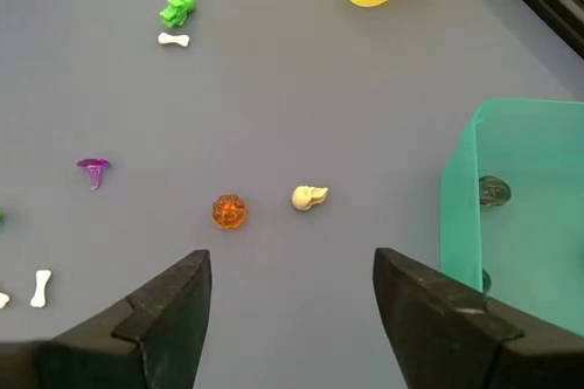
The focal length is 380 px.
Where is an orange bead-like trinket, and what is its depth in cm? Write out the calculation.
Position in the image: (228, 208)
Opposite edges: (213, 211), (247, 211)
Apparent size = 247 - 213 = 34 px
Physical size ≈ 2.3 cm
Depth = focal length · physical size / apparent size = 380 · 2.3 / 34 = 25.7 cm
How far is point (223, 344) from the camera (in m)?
0.241
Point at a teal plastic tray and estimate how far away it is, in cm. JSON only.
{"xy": [553, 145], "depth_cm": 23.3}
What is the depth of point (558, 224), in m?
0.243
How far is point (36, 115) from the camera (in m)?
0.307
